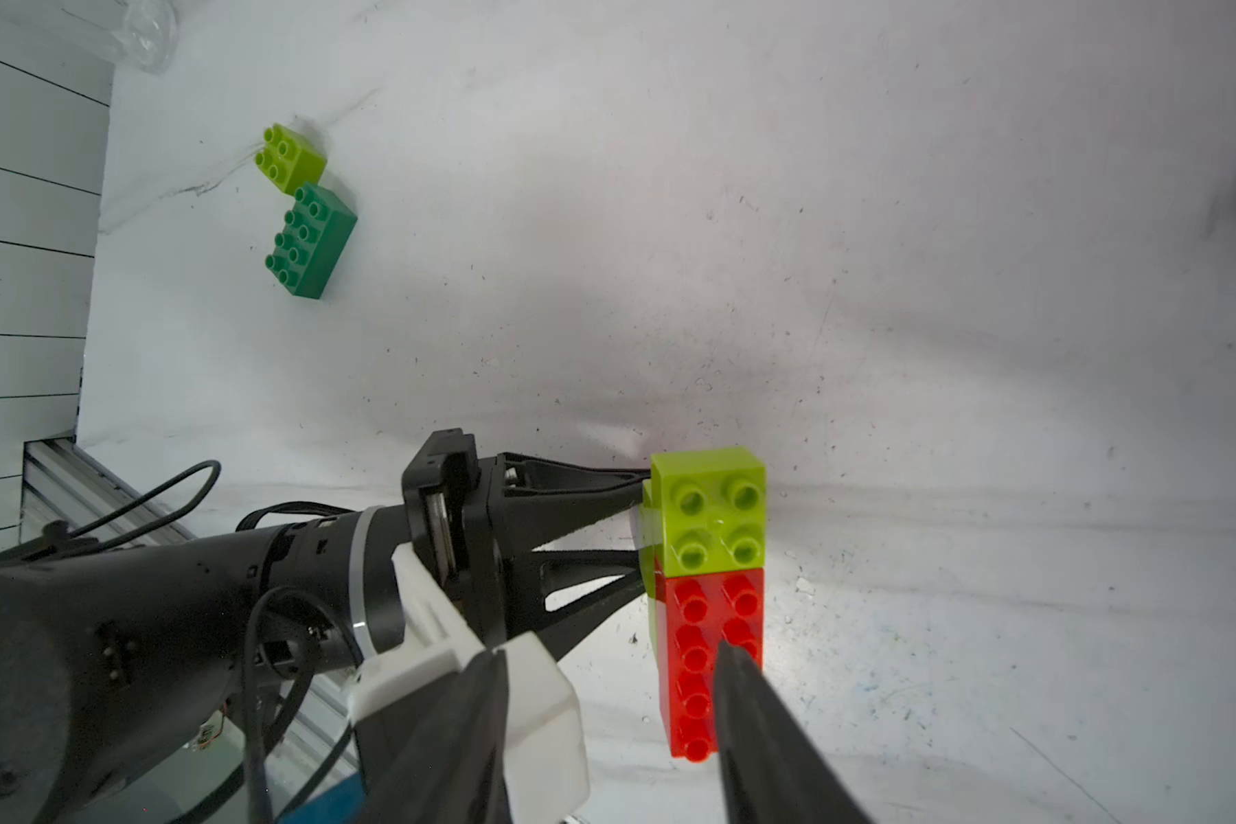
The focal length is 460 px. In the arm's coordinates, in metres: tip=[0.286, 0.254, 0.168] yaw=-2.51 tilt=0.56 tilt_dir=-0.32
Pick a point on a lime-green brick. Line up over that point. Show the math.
Lime-green brick: pixel (290, 156)
Spot straight below the gripper: (710, 512)
Error right in the image ≈ -0.269 m
Error up in the image ≈ 0.202 m
Image right, in the arm's axes = (cos(yaw), sin(yaw)) = (cos(-2.51), sin(-2.51)) = (-0.807, -0.590)
Image up, in the arm's axes = (-sin(yaw), cos(yaw)) = (0.590, -0.807)
Move = error right * image right + error up * image up = -0.269 * (-0.807, -0.590) + 0.202 * (0.590, -0.807) = (0.336, -0.004) m
Goal = tip + move = (0.286, 0.254) + (0.336, -0.004) = (0.622, 0.250) m
Distance to move = sqrt(0.336^2 + (-0.004)^2) = 0.336 m
Lined up already (within 0.02 m)? 0.336 >= 0.02, so no
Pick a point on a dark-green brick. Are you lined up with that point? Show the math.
Dark-green brick: pixel (311, 238)
Spot straight below the gripper: (710, 512)
Error right in the image ≈ -0.252 m
Error up in the image ≈ 0.150 m
Image right, in the arm's axes = (cos(yaw), sin(yaw)) = (cos(-2.51), sin(-2.51)) = (-0.807, -0.590)
Image up, in the arm's axes = (-sin(yaw), cos(yaw)) = (0.590, -0.807)
Move = error right * image right + error up * image up = -0.252 * (-0.807, -0.590) + 0.150 * (0.590, -0.807) = (0.292, 0.028) m
Goal = tip + move = (0.286, 0.254) + (0.292, 0.028) = (0.578, 0.282) m
Distance to move = sqrt(0.292^2 + 0.028^2) = 0.293 m
Lined up (within 0.02 m)? 0.293 >= 0.02, so no
